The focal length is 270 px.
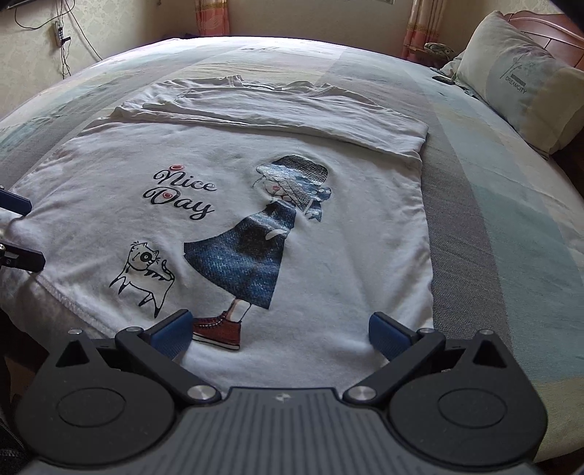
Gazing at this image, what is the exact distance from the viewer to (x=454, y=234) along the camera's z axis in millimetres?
210

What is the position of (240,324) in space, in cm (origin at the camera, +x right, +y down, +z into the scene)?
(-2.4, 4.2, 15.0)

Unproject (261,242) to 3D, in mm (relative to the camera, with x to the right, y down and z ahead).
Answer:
(-15, -6, 190)

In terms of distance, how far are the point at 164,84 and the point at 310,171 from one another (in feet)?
1.33

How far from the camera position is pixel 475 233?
0.695ft

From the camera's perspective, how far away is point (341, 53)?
853mm

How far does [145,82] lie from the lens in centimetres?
48.0

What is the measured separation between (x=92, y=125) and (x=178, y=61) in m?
0.47

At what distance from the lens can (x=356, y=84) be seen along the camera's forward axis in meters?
0.48

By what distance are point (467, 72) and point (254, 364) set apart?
121.8 cm

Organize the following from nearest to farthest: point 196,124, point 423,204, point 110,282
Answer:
point 110,282 → point 423,204 → point 196,124

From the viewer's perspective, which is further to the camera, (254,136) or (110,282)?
(254,136)

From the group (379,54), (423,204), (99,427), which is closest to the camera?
(99,427)

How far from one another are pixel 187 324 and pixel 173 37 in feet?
10.14

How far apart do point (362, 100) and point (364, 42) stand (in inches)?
86.32

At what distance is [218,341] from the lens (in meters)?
0.14

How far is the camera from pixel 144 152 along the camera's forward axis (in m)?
0.27

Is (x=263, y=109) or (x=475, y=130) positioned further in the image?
(x=475, y=130)

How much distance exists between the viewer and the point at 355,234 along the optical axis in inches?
7.85

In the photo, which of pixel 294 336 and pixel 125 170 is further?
pixel 125 170

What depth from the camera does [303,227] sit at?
0.660 ft

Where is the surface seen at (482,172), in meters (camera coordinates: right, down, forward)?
(0.281, -0.109, 0.294)

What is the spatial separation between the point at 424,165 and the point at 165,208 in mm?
280
